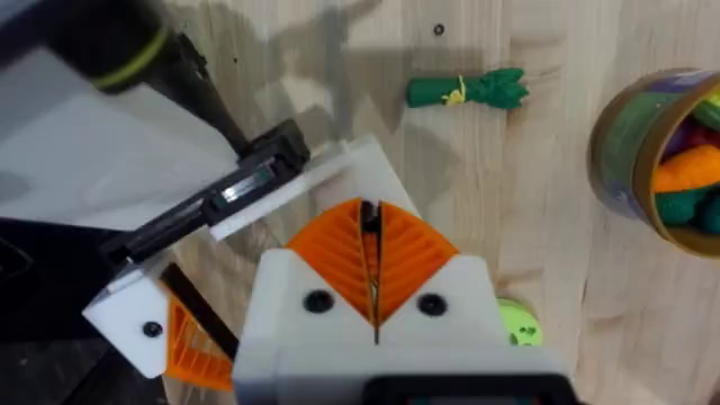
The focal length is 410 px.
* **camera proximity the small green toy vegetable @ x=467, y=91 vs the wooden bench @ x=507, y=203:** The small green toy vegetable
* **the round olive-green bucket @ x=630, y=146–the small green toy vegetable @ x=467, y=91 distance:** 0.130 m
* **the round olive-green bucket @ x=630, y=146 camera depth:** 0.313 m
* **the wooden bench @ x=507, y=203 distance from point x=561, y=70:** 0.126 m
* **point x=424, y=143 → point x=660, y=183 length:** 0.184 m
